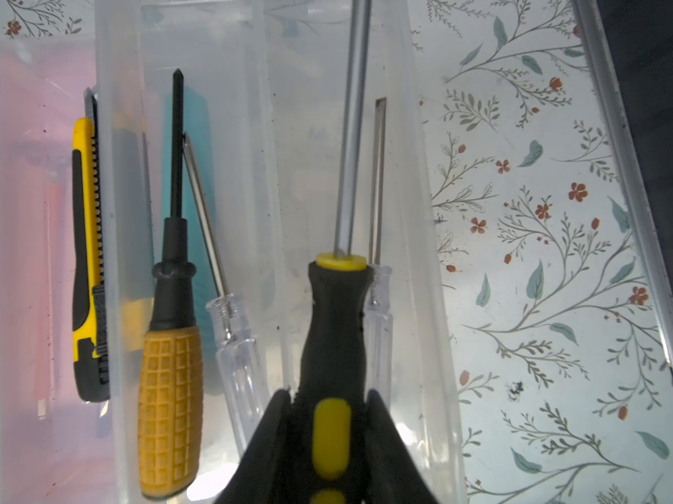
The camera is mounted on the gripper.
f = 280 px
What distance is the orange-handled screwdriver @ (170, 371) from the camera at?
10.3cm
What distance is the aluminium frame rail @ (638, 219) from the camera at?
26.0cm
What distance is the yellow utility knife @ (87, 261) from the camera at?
14.3cm
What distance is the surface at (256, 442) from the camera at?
6.5cm
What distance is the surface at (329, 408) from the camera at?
7.2cm
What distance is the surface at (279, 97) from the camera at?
24.5cm
